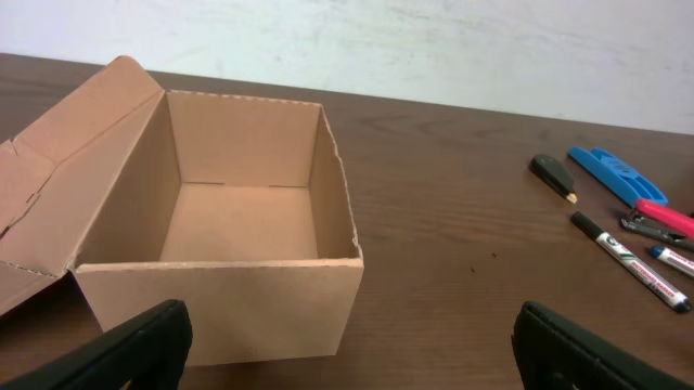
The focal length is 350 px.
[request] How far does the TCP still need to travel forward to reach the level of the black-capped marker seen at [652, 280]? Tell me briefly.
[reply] Approximately 21.3 cm.
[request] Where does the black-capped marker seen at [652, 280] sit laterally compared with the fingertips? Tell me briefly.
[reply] 31.0 cm right, more or less.
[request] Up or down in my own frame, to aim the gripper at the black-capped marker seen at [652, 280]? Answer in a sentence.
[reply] The gripper should go down.
